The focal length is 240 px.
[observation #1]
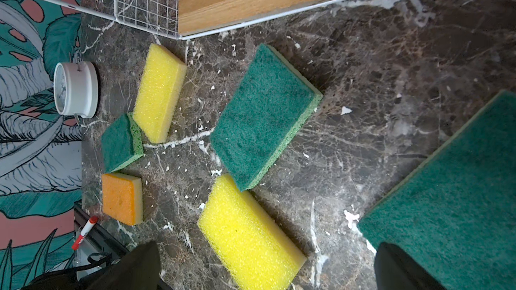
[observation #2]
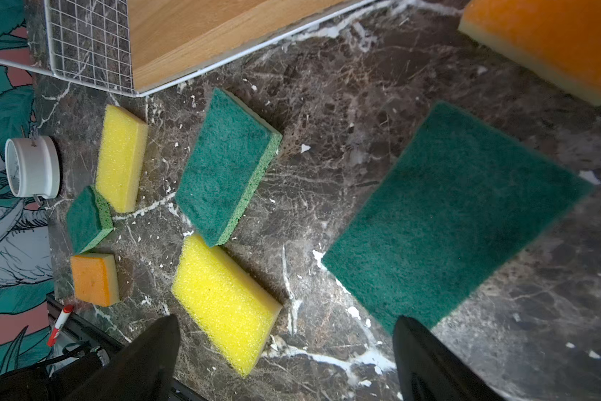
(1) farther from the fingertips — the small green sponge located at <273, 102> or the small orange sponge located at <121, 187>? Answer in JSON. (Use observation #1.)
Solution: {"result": "small orange sponge"}
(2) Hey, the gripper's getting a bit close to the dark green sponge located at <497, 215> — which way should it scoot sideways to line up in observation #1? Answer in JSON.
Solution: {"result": "right"}
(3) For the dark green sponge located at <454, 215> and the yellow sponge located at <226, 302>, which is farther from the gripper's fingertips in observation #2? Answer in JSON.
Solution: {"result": "yellow sponge"}
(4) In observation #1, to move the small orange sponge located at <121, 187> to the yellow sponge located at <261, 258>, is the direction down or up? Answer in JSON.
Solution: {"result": "down"}
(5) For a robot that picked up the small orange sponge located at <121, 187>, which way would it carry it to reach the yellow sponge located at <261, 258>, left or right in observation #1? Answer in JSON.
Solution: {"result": "right"}
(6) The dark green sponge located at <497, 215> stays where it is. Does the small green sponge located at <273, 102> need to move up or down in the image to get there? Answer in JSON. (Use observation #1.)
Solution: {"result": "down"}
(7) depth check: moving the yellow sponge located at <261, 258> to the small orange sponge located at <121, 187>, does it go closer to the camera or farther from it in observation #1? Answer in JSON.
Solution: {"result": "farther"}
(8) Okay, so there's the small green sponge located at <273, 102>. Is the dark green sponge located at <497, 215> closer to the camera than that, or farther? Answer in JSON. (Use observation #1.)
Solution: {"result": "closer"}
